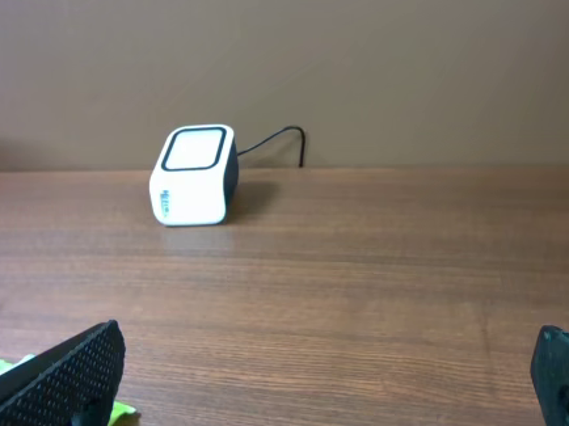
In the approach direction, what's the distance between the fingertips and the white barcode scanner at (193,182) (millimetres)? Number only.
370

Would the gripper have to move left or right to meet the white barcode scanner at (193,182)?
left

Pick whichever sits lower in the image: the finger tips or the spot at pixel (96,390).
the spot at pixel (96,390)

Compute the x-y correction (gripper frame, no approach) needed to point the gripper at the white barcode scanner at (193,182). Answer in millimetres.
left: 156, down: 124

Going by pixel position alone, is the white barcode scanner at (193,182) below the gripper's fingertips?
no

